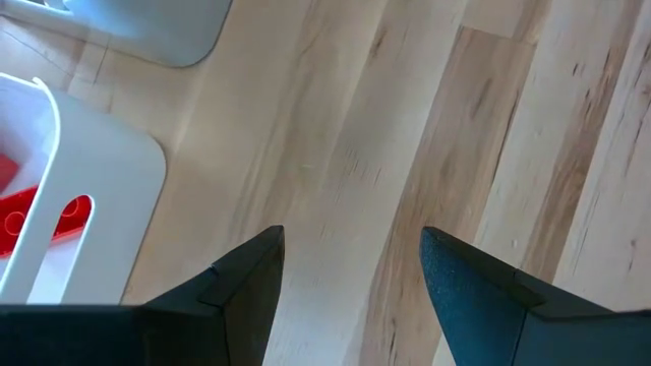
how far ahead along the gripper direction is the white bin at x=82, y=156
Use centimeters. 2.9 cm.
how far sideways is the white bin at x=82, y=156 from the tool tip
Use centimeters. My estimate is 10.8 cm left.
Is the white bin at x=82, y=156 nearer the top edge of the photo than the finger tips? Yes.
